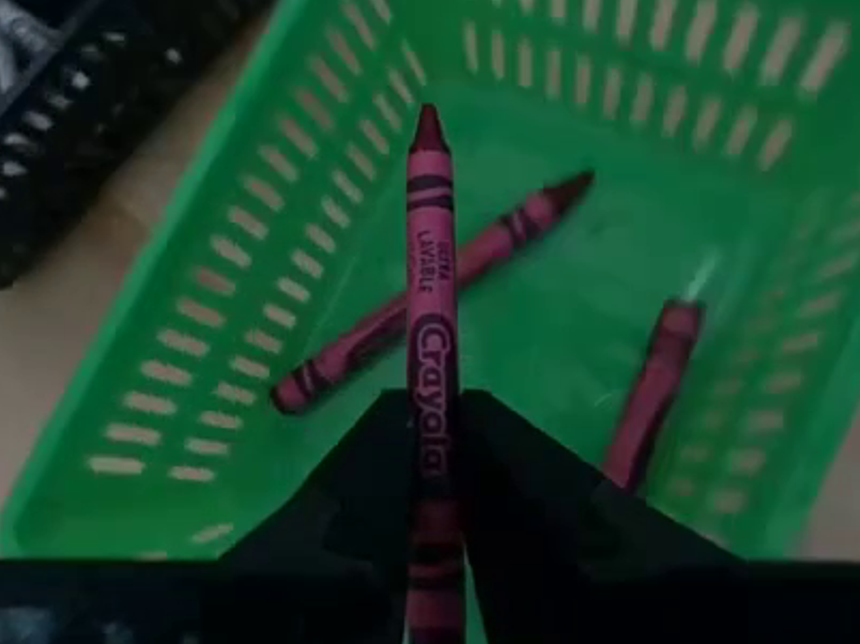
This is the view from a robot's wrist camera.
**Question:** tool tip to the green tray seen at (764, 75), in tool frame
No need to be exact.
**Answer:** It needs 62 millimeters to the right, 52 millimeters up and 39 millimeters forward.

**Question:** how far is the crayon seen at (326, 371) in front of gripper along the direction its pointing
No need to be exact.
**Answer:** About 51 millimeters.

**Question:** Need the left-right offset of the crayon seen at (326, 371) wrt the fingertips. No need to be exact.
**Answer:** Probably 22 millimeters to the left.

